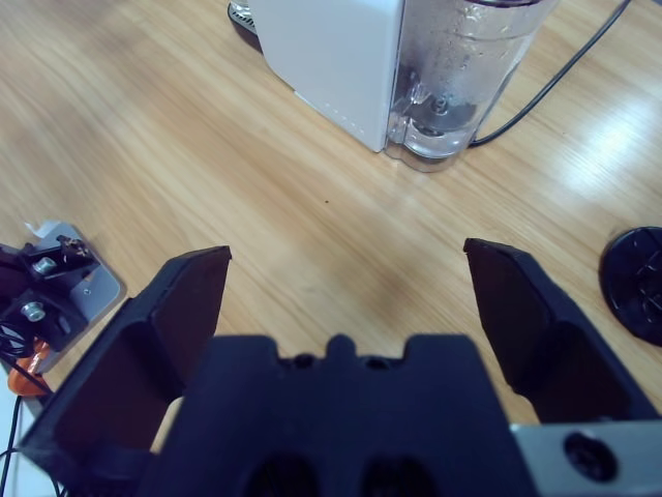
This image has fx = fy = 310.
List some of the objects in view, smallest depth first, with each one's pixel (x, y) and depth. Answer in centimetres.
- round black plastic object: [592, 458], 4.6 cm
- white coffee machine: [414, 81], 22.5 cm
- round black plastic object: [631, 265], 26.9 cm

